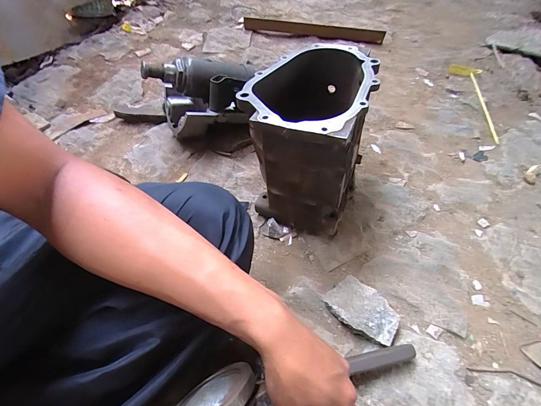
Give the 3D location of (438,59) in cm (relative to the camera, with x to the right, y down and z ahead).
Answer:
(50.2, -42.9, 87.5)

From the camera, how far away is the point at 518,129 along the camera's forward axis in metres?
0.73

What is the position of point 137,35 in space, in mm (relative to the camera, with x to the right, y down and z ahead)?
(-431, -540, 947)

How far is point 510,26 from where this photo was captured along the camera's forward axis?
982mm

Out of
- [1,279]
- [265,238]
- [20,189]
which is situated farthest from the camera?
[265,238]

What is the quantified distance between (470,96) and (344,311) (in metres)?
0.72

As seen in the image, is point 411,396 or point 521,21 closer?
point 411,396

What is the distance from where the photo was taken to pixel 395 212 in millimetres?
574

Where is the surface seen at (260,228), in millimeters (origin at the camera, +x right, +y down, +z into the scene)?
(-19, 48, 562)

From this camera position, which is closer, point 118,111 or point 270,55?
point 118,111

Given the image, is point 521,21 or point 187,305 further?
point 521,21

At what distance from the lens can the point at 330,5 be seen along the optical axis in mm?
1120

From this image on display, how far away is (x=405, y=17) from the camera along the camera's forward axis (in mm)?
1075

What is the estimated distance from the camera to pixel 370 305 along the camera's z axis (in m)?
0.45

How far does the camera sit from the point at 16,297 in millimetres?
314

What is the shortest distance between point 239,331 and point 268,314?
2.7 cm

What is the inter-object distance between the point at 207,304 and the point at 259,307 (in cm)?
4.4

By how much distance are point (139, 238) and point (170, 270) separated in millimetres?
37

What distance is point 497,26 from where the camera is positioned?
38.53 inches

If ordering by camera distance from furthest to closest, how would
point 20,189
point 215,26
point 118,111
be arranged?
point 215,26, point 118,111, point 20,189

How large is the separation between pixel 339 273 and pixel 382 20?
1.00 meters

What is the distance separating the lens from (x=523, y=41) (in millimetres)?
903

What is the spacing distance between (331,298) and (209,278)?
0.908ft
